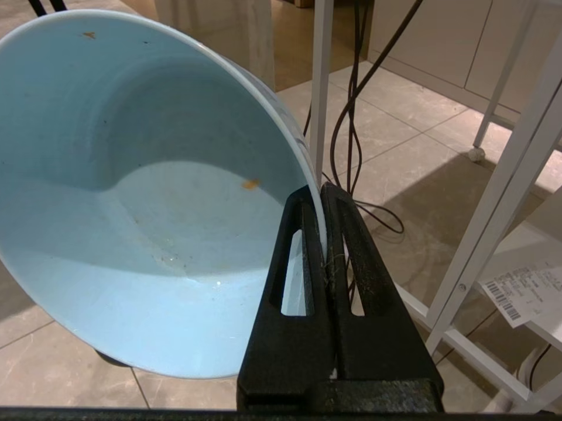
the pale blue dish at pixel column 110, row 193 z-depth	0.17 m
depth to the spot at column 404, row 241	1.06 m
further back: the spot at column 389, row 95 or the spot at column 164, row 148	The spot at column 389, row 95
